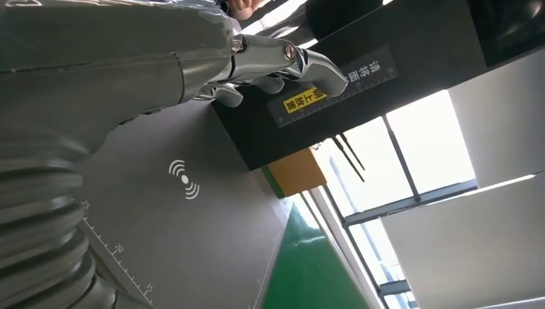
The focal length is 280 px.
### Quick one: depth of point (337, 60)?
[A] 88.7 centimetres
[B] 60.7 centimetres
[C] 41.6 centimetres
C

